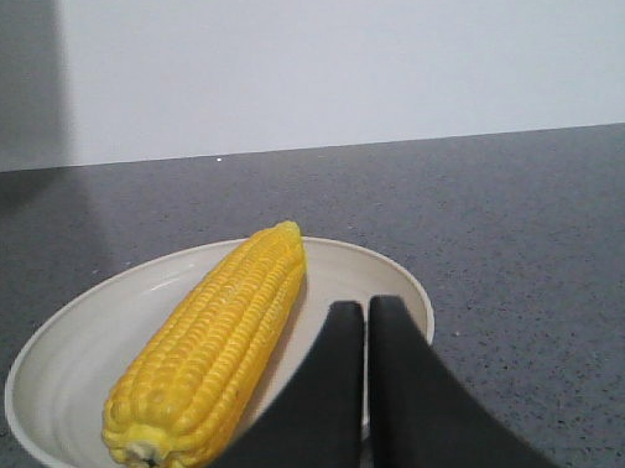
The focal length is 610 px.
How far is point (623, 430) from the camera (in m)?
0.255
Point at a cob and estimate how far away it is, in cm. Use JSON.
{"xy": [175, 406], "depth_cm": 22.3}
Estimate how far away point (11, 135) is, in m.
0.665
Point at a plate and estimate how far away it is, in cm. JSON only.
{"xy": [64, 372], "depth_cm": 28.2}
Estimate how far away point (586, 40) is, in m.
0.660
